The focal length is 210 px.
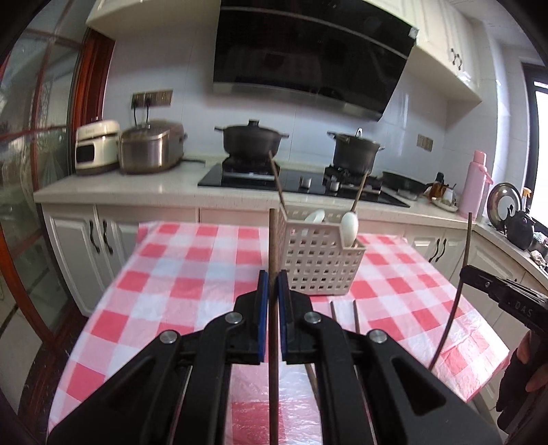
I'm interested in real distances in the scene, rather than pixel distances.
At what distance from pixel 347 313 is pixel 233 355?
0.320 metres

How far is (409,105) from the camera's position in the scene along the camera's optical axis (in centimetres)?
103.1

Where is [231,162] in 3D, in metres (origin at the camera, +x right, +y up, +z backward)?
(-0.153, 0.233, -0.743)

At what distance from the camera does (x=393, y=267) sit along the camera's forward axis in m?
0.480

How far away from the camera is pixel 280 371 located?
0.224m

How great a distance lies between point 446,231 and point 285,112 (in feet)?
3.314

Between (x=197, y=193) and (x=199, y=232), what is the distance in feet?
0.343

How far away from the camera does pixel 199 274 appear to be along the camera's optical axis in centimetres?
38.5

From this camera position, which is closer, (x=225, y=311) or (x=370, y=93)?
(x=225, y=311)

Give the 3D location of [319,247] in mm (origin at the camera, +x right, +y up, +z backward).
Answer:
(71, -34, -320)

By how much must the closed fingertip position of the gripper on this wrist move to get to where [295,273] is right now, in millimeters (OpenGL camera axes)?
(36, -43, -208)

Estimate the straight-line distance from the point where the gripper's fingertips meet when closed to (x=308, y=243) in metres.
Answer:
0.192

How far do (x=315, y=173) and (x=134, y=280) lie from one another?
3.034 ft

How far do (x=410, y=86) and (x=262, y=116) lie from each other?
1.057m

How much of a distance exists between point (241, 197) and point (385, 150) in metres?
1.077

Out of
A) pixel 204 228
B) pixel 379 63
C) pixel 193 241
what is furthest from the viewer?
pixel 379 63

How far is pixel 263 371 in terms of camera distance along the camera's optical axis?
0.728 ft

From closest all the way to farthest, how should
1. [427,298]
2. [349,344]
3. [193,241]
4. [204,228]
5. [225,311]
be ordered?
1. [349,344]
2. [225,311]
3. [427,298]
4. [193,241]
5. [204,228]

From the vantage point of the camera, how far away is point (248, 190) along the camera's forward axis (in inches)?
23.87

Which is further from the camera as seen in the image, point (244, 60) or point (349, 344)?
point (244, 60)

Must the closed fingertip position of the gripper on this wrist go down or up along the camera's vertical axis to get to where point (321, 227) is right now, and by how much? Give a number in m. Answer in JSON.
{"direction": "up", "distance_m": 0.032}

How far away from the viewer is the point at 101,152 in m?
0.641

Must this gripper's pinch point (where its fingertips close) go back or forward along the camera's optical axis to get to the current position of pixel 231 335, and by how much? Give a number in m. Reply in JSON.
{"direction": "back", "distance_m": 0.058}

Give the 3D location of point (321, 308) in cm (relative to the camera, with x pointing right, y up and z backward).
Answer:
(8.3, -14.4, -33.9)

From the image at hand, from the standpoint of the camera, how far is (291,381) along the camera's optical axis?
0.210 metres

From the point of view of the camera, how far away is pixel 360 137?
784 mm

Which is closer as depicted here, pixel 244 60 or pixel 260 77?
pixel 244 60
